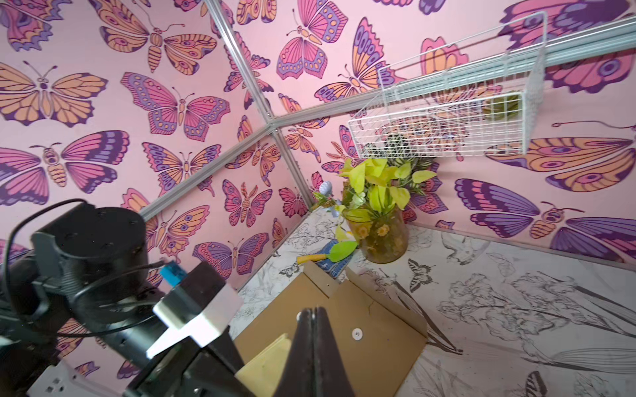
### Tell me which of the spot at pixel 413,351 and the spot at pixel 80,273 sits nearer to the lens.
The spot at pixel 80,273

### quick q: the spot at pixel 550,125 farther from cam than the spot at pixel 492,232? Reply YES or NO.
NO

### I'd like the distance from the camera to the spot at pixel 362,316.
21.7 inches

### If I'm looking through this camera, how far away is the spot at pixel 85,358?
24.3 inches

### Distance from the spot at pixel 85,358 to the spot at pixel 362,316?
30.2 inches

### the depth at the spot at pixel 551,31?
13.3 inches

